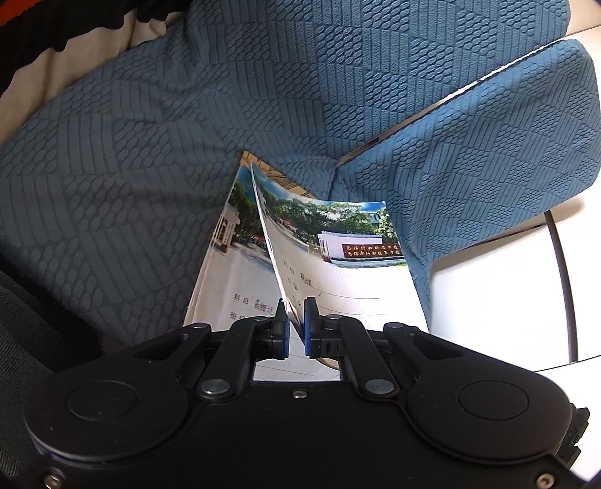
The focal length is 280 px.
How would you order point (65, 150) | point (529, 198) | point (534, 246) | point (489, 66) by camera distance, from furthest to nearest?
1. point (534, 246)
2. point (529, 198)
3. point (489, 66)
4. point (65, 150)

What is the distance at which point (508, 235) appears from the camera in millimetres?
591

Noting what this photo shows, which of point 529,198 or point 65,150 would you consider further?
point 529,198

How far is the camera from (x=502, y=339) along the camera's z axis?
48.3 cm

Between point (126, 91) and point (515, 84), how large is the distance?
49.6 cm

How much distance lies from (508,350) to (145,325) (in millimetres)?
673

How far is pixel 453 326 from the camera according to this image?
603mm

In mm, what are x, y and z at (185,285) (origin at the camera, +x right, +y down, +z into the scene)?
(-101, 43, 234)

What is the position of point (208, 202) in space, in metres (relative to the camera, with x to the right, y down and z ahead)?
(-0.092, -0.036, 0.274)

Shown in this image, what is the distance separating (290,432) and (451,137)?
440 millimetres

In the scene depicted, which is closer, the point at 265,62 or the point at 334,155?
the point at 265,62

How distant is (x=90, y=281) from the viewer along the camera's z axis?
0.175 m

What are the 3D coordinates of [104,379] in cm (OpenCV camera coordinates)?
(-4.9, 3.6, 5.2)

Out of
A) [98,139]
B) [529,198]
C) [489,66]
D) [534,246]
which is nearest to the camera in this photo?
[98,139]

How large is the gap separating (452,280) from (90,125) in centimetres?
80.9

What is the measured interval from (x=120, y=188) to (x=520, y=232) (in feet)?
2.680

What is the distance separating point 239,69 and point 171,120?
14.8 centimetres

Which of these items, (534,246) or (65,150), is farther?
(534,246)

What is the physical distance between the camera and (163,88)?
265 millimetres

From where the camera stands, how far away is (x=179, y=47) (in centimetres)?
28.9

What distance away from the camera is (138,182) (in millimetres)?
225

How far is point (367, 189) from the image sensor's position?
47.4 centimetres

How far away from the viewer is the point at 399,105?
1.183 feet
